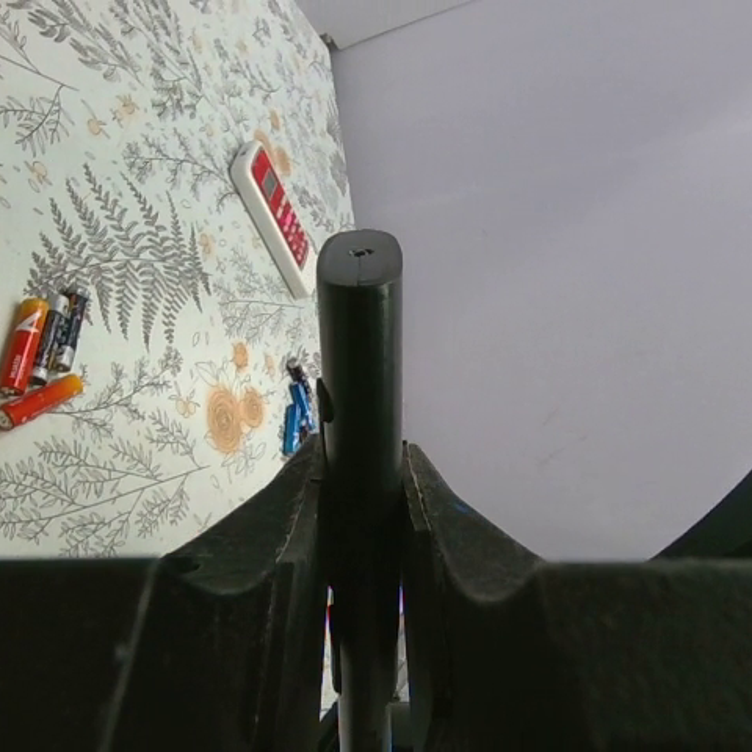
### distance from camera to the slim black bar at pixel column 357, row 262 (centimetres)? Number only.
9.2

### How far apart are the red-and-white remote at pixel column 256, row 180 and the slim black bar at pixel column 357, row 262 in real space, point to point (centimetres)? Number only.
41.5

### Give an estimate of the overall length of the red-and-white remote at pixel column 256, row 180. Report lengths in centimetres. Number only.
13.1

